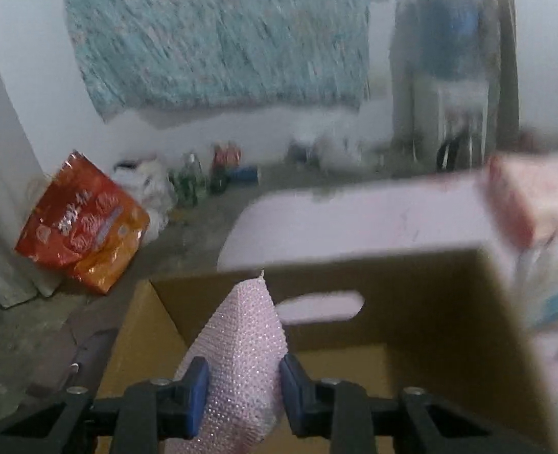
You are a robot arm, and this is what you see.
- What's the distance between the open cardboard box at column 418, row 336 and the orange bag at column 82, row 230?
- 48.7 inches.
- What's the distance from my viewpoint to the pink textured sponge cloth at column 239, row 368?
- 4.8 inches.
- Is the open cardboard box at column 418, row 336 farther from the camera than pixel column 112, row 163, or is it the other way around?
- Pixel column 112, row 163.
